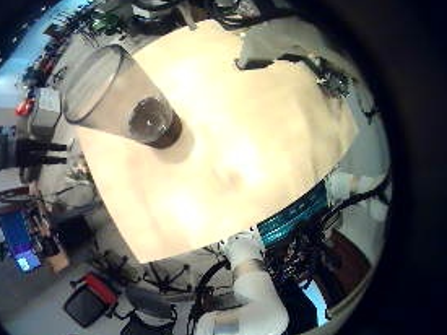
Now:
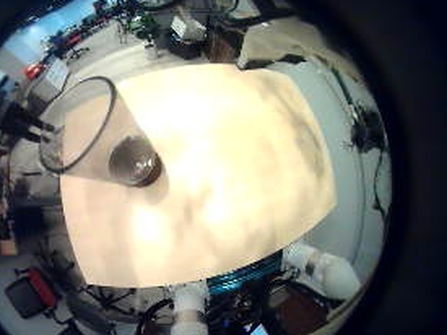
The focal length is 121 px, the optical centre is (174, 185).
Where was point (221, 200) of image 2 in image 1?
[250, 136]
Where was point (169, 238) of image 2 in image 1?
[209, 188]
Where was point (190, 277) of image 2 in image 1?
[241, 222]
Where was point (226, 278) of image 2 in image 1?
[276, 223]
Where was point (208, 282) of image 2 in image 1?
[259, 229]
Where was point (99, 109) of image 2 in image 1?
[114, 66]
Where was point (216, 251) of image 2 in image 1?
[259, 193]
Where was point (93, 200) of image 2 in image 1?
[128, 177]
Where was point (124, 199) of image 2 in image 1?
[156, 164]
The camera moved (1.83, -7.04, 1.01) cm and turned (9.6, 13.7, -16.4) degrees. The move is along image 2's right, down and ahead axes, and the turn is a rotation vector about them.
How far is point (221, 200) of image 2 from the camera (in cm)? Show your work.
Match in image 1: (250, 136)
Lens distortion: too large to triangulate
Depth ≈ 32.5 cm
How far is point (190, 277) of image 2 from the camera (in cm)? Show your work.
Match in image 1: (241, 222)
Lens distortion: too large to triangulate
Depth ≈ 31.2 cm
